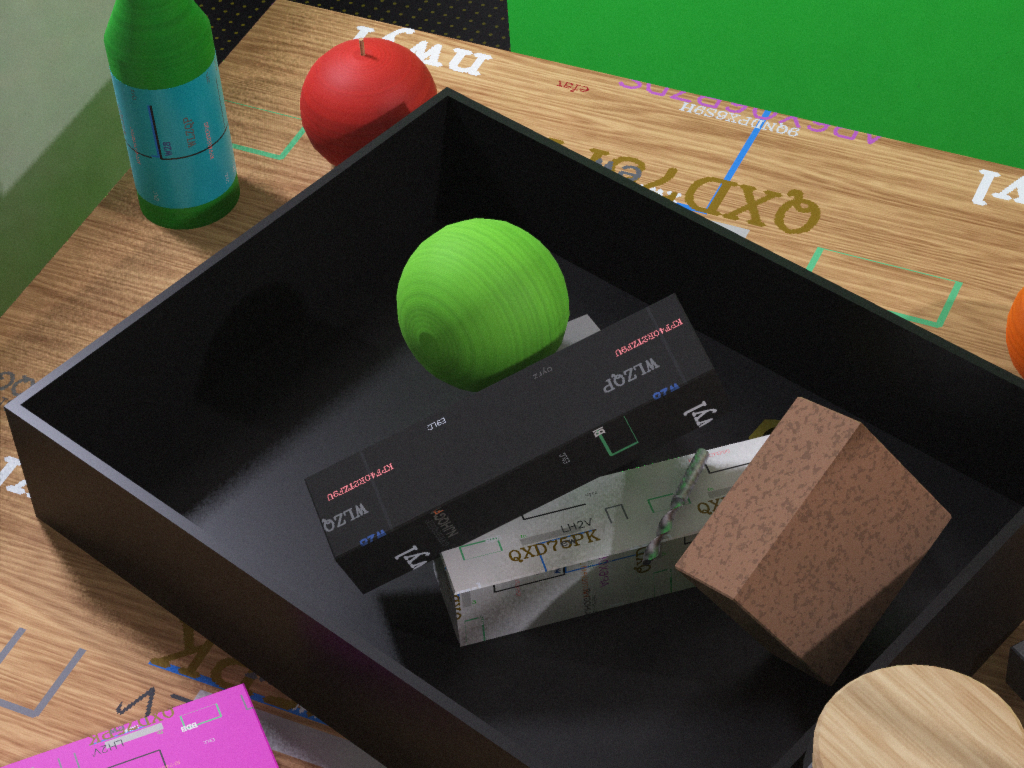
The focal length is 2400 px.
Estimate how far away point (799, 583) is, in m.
1.003
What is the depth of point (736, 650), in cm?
106.4
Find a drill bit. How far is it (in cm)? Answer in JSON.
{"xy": [676, 503], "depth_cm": 107.1}
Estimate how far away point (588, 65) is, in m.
1.820
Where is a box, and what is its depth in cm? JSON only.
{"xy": [814, 539], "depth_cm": 100.1}
